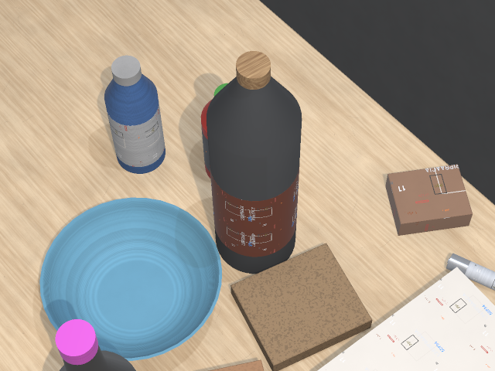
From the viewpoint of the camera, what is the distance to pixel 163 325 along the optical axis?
1.134 meters

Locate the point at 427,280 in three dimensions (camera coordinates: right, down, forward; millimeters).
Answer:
(193, 102, 1163)

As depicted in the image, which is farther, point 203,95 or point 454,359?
point 203,95

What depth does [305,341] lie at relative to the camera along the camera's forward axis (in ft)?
3.625

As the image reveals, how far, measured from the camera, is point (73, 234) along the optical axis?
3.787 feet

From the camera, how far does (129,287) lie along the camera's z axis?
115.9 centimetres

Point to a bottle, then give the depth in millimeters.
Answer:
[134,117], 1144 millimeters

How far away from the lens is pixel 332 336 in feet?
3.633

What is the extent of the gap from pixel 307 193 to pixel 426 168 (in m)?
0.141

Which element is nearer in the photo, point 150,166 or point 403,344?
point 403,344

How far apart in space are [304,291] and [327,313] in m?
0.035

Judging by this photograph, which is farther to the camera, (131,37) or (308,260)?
(131,37)

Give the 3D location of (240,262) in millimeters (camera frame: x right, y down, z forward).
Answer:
(-7, 82, 1153)

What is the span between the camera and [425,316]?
1110 millimetres

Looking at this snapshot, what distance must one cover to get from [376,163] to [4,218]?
426 mm

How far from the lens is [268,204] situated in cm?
104.7

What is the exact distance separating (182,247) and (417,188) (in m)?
0.266

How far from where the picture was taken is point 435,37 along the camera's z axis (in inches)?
60.22
